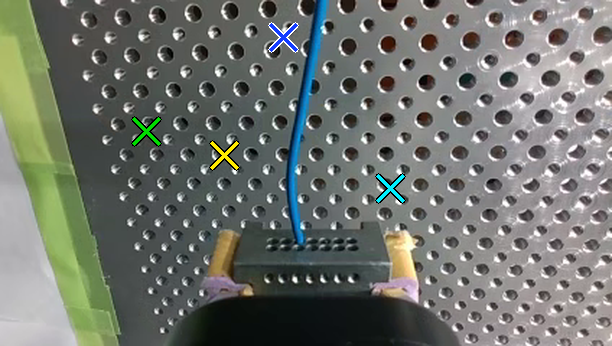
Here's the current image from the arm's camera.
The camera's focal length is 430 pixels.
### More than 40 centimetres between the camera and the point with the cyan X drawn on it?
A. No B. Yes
A. No

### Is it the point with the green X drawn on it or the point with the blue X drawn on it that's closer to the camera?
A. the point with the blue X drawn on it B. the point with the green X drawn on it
A. the point with the blue X drawn on it

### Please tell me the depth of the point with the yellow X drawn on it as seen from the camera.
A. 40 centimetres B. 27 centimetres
B. 27 centimetres

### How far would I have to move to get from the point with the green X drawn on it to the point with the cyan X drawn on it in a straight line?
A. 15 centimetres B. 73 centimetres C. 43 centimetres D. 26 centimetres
A. 15 centimetres

